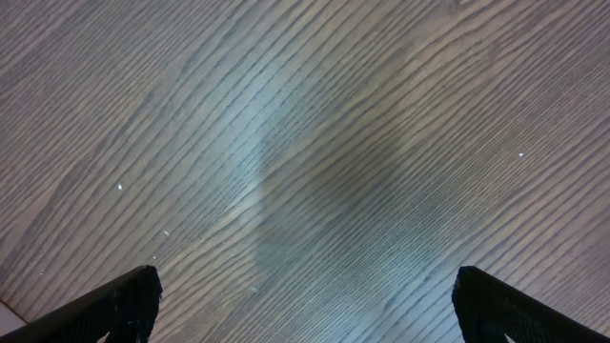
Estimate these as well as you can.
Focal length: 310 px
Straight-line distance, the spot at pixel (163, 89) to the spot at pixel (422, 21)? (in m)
0.227 meters.

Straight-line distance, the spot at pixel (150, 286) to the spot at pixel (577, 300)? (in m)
0.372 meters.

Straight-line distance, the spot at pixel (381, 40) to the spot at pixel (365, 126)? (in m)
0.073 meters.

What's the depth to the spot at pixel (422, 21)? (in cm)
25.7 centimeters.

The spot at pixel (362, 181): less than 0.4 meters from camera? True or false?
True.

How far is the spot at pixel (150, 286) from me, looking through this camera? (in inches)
3.6 inches.

